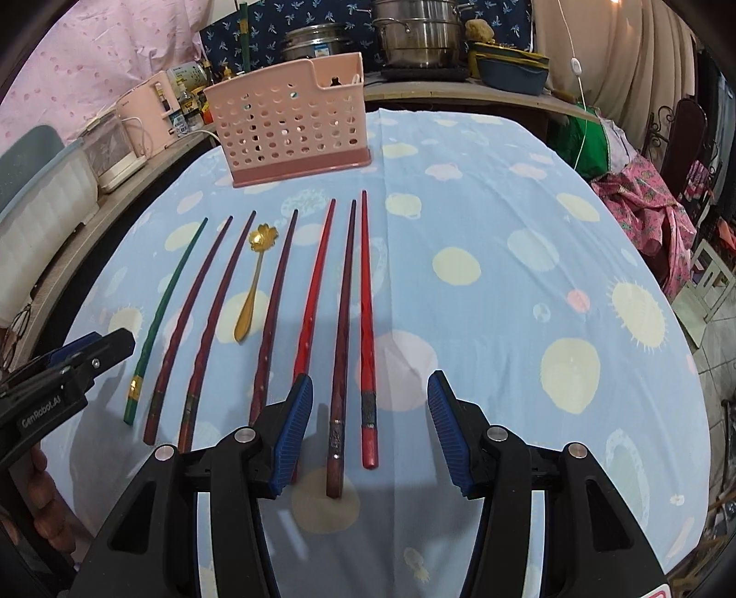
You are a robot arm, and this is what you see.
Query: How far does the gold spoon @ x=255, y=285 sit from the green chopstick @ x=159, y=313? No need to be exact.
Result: Around 10 cm
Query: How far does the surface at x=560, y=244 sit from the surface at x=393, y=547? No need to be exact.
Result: Around 24 cm
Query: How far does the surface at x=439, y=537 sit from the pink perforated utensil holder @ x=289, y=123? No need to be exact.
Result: Around 38 cm
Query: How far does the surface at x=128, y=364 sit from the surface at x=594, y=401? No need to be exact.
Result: Around 34 cm
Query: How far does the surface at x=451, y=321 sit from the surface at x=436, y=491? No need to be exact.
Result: Around 10 cm
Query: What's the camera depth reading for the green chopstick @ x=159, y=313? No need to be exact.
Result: Around 21 cm
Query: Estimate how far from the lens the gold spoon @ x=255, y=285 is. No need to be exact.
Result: Around 21 cm
